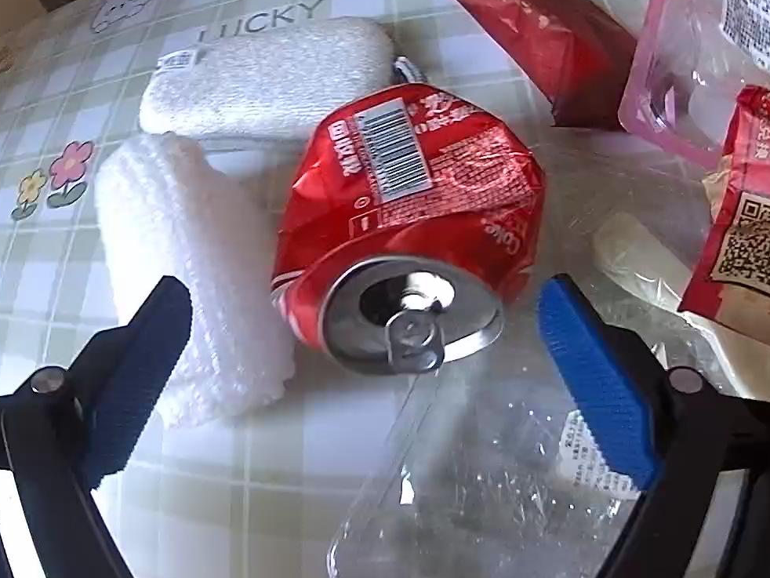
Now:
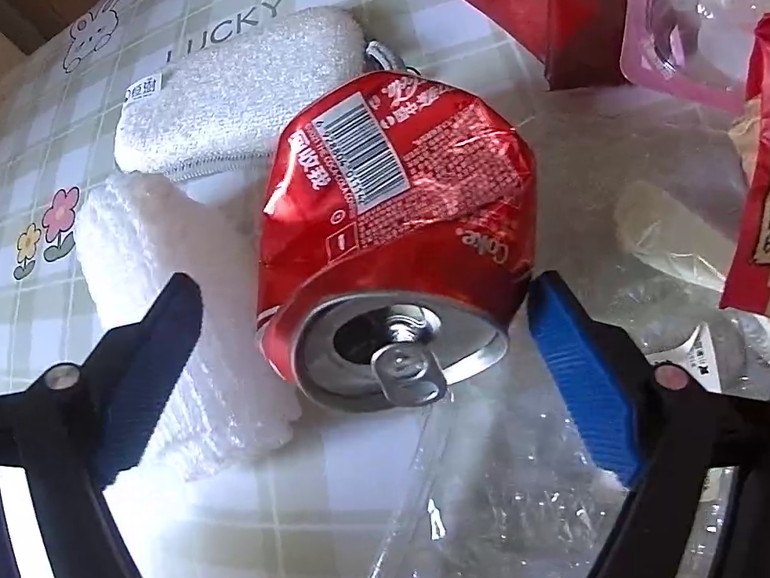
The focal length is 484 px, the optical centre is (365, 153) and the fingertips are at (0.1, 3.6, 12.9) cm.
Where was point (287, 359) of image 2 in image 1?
[312, 312]
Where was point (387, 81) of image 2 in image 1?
[426, 93]
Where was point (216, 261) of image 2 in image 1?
[236, 229]
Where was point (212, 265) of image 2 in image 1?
[232, 232]
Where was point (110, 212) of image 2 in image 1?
[141, 165]
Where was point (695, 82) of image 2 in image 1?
[681, 139]
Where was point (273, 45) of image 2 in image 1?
[309, 44]
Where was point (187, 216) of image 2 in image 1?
[212, 183]
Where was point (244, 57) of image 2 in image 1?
[280, 50]
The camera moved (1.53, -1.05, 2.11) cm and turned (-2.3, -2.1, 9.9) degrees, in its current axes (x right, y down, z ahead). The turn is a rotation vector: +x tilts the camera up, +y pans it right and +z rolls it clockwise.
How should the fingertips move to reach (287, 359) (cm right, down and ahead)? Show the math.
In image 1: (312, 312)
Lens distortion: large, but it has little effect on this depth
Corrected for the turn = (312, 312) rotated by (2.3, 2.1, -9.9) degrees = (356, 296)
Parallax in x = 356 − 287 = 69 px
Pixels from centre = 356 − 365 = -9 px
Depth = (focal length × move right − pixels from centre × move ahead) ÷ parallax = (484 × 1.53 − (-9) × 2.11) ÷ 69 = (740.52 − (-18.99)) ÷ 69 = 759.51 ÷ 69 = 11.0 cm
Right of the camera ≈ -1.9 cm
Down from the camera ≈ 5.1 cm
Offset = (right, down, depth) − fingertips = (-1.9, 5.1, 11.0) − (0.1, 3.6, 12.9) = (-2.0, 1.5, -1.9) cm
Would closing now pinch that exact spot? maybe
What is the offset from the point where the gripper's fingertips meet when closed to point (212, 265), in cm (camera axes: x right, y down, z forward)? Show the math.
In image 1: (232, 232)
Lens distortion: too large to triangulate
Depth ≈ 15.9 cm
Right of the camera ≈ -5.3 cm
Down from the camera ≈ 3.9 cm
Offset = (right, down, depth) − fingertips = (-5.3, 3.9, 15.9) − (0.1, 3.6, 12.9) = (-5.4, 0.3, 3.0) cm
Would closing now pinch that exact spot? no
